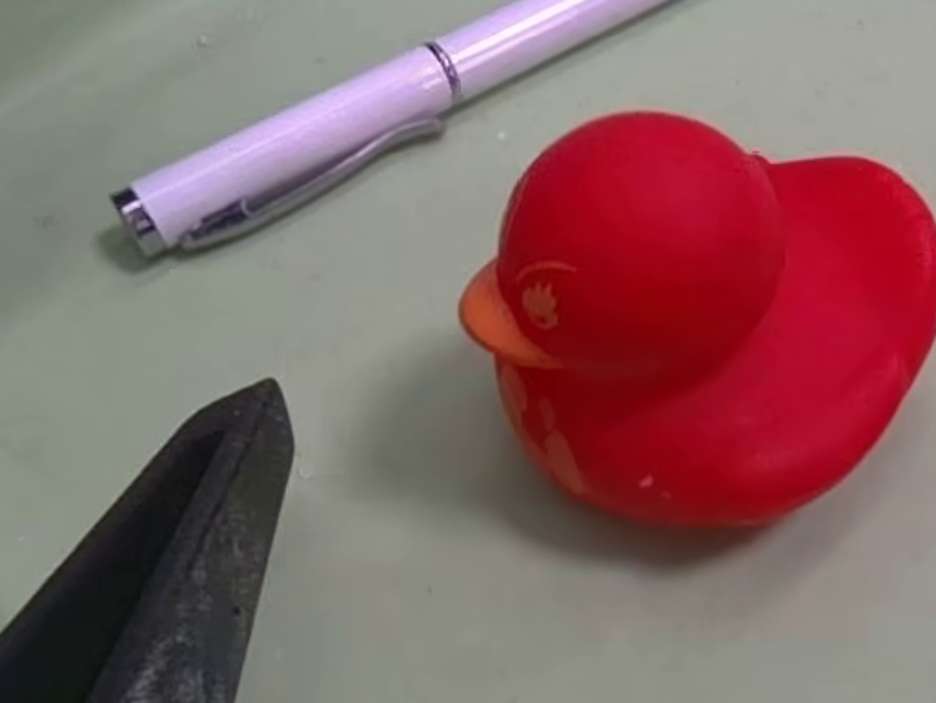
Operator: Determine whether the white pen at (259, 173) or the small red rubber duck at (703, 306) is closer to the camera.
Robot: That's the small red rubber duck.
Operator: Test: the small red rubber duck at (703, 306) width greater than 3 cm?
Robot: yep
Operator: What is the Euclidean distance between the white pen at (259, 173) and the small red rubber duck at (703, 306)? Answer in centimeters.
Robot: Somewhere around 7.4 cm.
